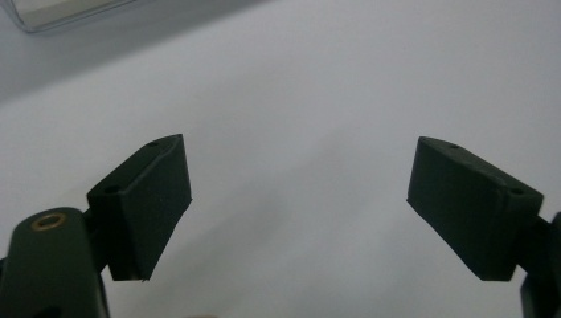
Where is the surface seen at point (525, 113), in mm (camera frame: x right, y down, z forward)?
(165, -31, 192)

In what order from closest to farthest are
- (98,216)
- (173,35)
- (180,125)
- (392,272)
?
(98,216), (392,272), (180,125), (173,35)

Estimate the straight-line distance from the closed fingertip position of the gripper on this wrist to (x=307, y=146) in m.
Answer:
0.06

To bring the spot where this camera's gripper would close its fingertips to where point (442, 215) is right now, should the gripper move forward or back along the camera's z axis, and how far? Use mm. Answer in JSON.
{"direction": "back", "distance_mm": 20}

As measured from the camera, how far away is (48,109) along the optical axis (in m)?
0.16

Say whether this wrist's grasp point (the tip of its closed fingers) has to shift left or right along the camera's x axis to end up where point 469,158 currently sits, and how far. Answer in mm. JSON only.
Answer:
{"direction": "right", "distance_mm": 50}

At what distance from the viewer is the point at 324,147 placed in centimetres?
16.8

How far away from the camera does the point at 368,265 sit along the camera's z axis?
142mm

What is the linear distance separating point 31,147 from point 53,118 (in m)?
0.02

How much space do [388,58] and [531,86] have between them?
0.10m

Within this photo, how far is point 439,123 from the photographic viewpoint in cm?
18.3

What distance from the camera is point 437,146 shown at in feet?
0.30

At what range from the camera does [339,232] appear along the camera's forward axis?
148 millimetres

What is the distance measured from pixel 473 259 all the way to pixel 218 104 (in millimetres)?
144

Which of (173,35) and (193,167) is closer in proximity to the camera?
(193,167)

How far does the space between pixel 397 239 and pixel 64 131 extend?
189 millimetres

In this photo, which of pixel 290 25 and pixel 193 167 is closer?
pixel 193 167

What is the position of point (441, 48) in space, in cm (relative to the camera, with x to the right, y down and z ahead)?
(11.8, -8.1, 21.0)

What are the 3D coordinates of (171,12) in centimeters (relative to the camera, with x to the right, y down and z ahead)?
(-7.7, -10.4, 20.2)

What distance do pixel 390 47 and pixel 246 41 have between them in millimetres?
103

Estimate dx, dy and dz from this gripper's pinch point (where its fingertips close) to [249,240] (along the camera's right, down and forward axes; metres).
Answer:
(-0.020, 0.045, 0.034)

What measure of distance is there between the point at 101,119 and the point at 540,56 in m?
0.31

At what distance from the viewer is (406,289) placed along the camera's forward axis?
0.14m

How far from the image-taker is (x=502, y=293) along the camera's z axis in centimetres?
14.1

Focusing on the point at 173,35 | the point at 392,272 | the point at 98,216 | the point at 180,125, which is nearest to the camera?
the point at 98,216

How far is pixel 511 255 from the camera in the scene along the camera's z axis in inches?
2.84

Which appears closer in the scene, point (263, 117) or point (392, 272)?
point (392, 272)
